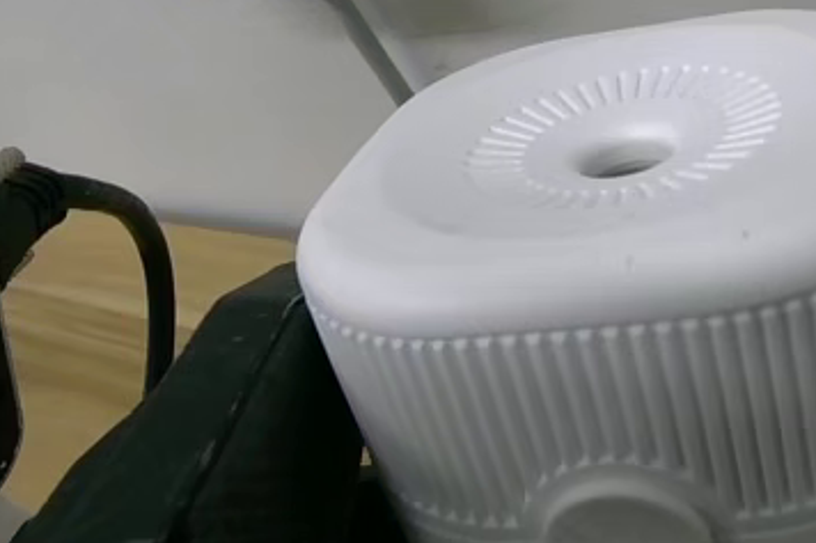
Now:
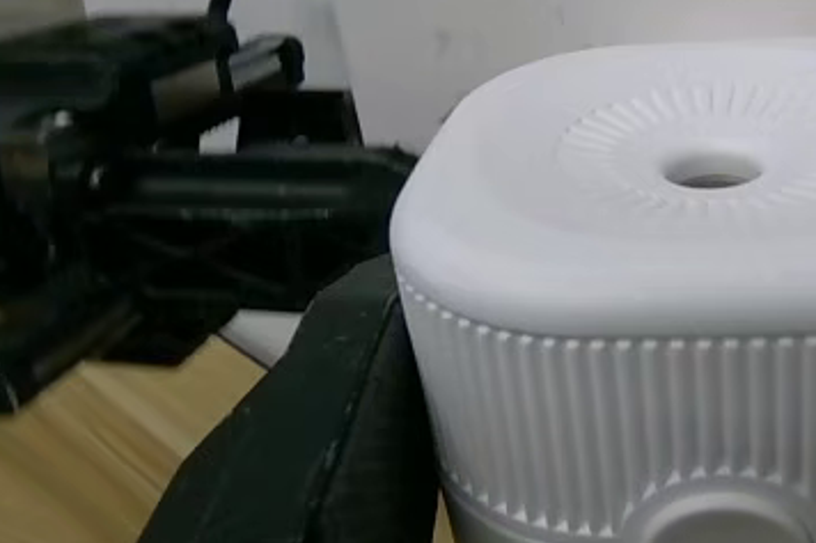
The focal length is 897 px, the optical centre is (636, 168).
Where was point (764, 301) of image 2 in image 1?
moved
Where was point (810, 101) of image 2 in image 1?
moved
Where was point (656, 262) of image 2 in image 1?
moved
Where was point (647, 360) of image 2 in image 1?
moved
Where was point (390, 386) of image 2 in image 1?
on the gripper
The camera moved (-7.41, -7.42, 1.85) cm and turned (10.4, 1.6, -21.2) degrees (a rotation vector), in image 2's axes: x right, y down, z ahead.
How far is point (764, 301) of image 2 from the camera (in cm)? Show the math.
In image 1: it moved, so can't triangulate
Depth by eye ≈ 6.2 cm
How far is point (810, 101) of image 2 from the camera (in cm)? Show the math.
In image 1: it moved, so can't triangulate
Depth by eye ≈ 9.4 cm
